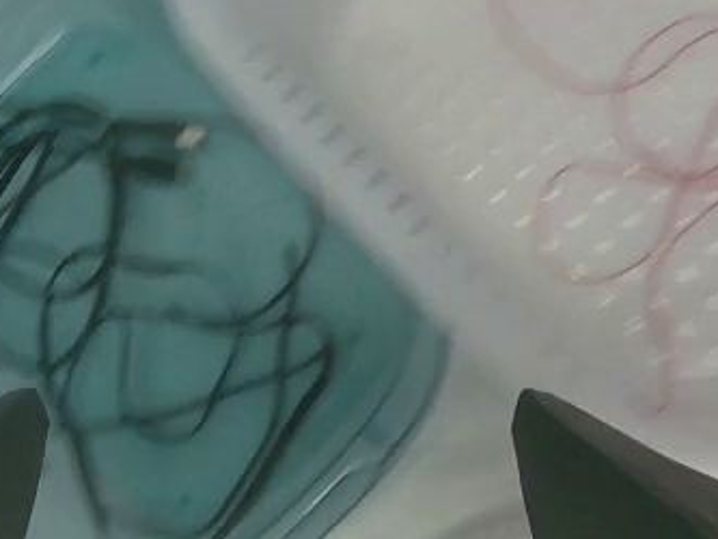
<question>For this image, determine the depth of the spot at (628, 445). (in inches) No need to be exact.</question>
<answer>5 inches.</answer>
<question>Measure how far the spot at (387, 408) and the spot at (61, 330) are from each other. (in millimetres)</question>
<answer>217 millimetres.</answer>
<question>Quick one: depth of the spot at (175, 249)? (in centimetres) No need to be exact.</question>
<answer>46 centimetres.</answer>
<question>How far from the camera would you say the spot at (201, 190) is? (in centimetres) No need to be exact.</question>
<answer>47 centimetres.</answer>
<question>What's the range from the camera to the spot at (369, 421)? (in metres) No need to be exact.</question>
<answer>0.35 metres.</answer>
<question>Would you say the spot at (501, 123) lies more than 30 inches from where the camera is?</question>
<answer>No.</answer>
